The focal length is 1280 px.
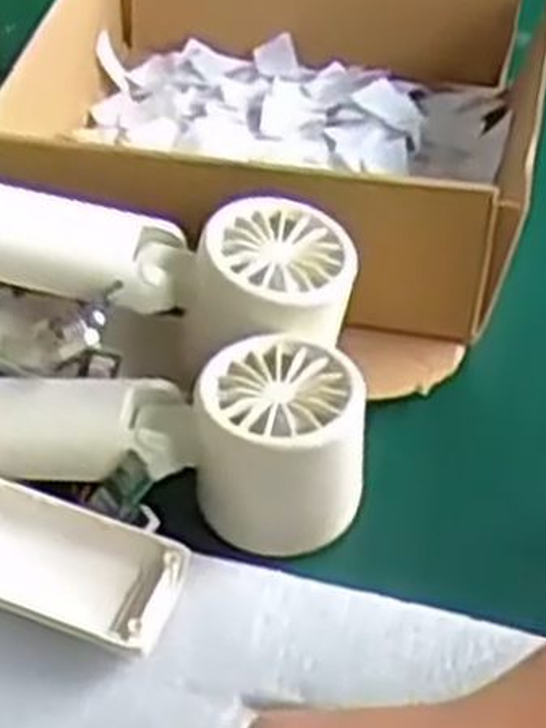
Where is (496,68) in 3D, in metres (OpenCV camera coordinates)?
(0.114, -0.151, 0.685)

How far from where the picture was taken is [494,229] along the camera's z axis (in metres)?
0.473

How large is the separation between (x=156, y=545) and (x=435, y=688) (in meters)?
0.096

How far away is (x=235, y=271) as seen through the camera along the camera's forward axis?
1.437 ft

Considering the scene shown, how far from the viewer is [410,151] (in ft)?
1.914

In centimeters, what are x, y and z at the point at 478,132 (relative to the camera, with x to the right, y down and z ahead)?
(9.4, -10.6, 61.2)

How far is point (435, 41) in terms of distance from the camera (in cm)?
66.7

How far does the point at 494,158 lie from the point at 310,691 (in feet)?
0.992

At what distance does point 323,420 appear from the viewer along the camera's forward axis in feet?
1.336

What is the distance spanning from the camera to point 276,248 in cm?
45.0

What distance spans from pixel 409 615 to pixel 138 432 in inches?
4.12

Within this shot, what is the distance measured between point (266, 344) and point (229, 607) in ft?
0.291

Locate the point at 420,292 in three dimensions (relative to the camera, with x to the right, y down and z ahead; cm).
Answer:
(5.5, -2.7, 49.6)

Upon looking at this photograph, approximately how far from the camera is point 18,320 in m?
0.466

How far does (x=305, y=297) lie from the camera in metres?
0.432

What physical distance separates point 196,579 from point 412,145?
0.260 metres

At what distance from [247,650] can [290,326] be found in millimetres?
109

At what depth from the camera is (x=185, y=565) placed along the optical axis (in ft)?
1.331
